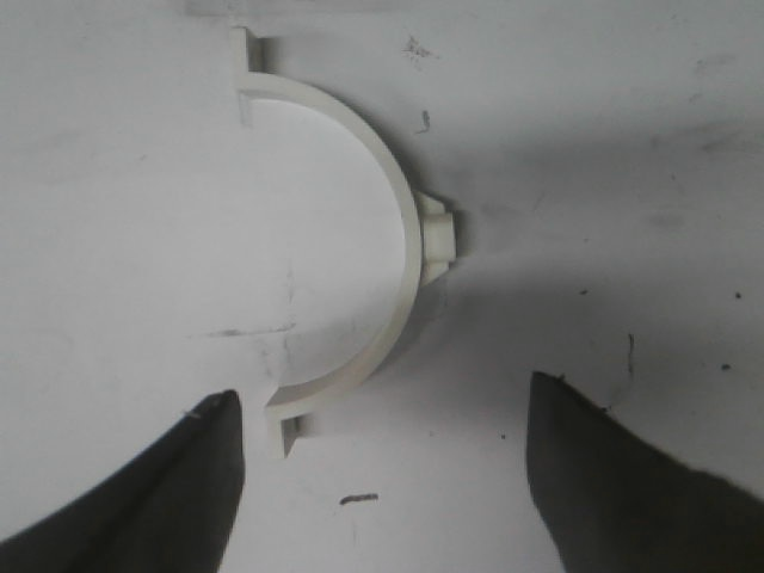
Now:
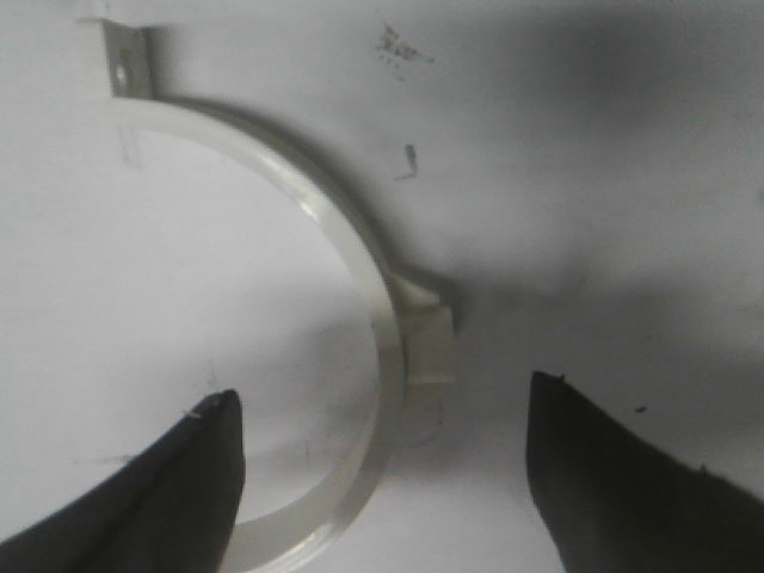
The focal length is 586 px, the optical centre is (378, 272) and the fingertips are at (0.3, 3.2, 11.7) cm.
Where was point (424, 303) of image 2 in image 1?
[435, 209]
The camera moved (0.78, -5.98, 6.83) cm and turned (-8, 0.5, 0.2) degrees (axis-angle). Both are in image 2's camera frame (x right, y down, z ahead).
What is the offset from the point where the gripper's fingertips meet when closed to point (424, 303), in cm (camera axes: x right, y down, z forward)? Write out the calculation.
Match in image 1: (435, 209)
Lens distortion: small
Corrected for the turn = (435, 209) rotated by (8, -0.5, -0.2) degrees = (431, 124)
Disparity in y = 124 - 303 = -179 px
Pixels from centre = 124 - 272 = -148 px
Depth = (focal length * move down - pixels from centre * move ahead) / disparity = (586 * (-5.98) - (-148) * 6.83) / (-179) = (-3504.28 - (-1010.84)) / (-179) = -2493.44 / (-179) = 13.9 cm
Right of the camera = (x - centre x) * depth / focal length = (424 - 378) * 13.9 / 586 = 1.1 cm
Down from the camera = (y - centre y) * depth / focal length = (303 - 272) * 13.9 / 586 = 0.7 cm
From the fingertips = (right, down, depth) - fingertips = (1.1, 0.7, 13.9) - (0.3, 3.2, 11.7) = (0.8, -2.5, 2.2) cm
Between the fingers? no
